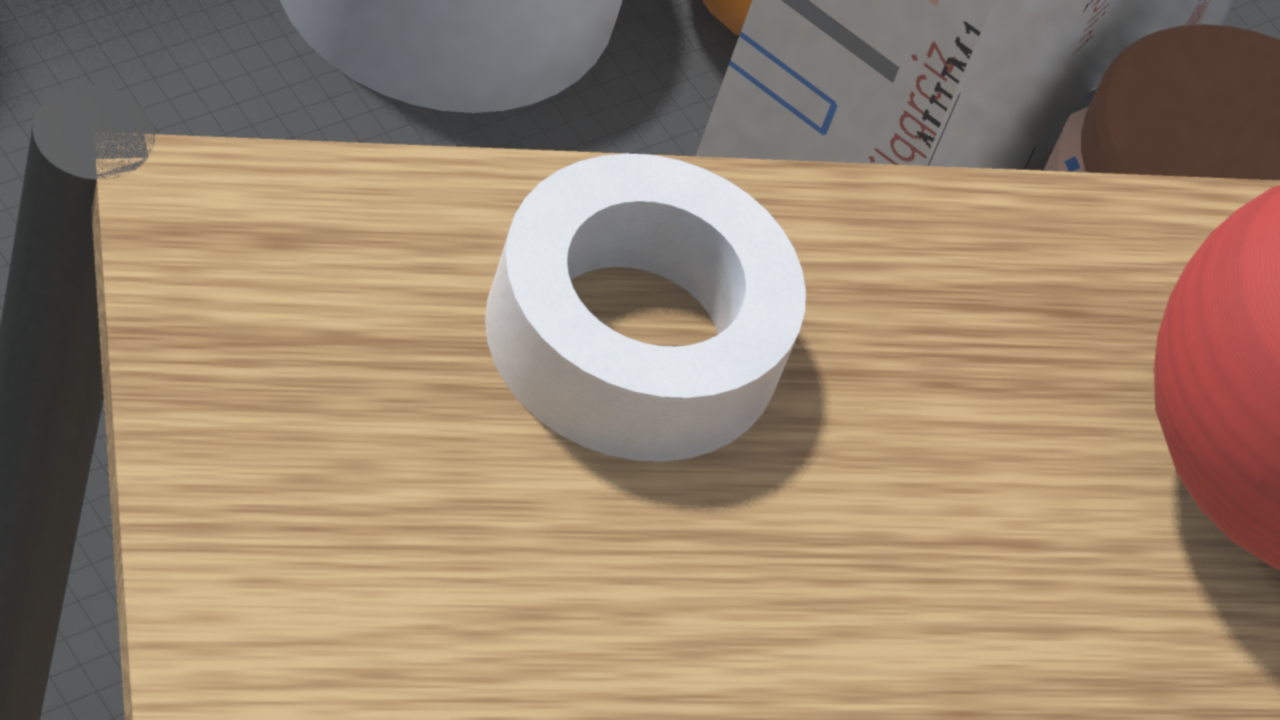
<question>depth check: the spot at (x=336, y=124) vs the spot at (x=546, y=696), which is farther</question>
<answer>The spot at (x=336, y=124)</answer>
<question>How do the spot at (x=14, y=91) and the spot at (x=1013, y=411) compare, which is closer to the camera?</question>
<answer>The spot at (x=1013, y=411)</answer>
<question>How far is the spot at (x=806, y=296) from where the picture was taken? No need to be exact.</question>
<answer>72 centimeters</answer>
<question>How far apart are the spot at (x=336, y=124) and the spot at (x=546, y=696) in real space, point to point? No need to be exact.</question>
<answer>42 centimeters</answer>
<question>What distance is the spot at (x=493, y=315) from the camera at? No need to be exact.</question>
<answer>70 centimeters</answer>
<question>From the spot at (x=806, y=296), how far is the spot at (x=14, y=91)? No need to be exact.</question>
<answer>38 centimeters</answer>
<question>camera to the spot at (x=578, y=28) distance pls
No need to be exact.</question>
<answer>106 centimeters</answer>
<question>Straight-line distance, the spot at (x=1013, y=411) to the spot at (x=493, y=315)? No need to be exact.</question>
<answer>10 centimeters</answer>
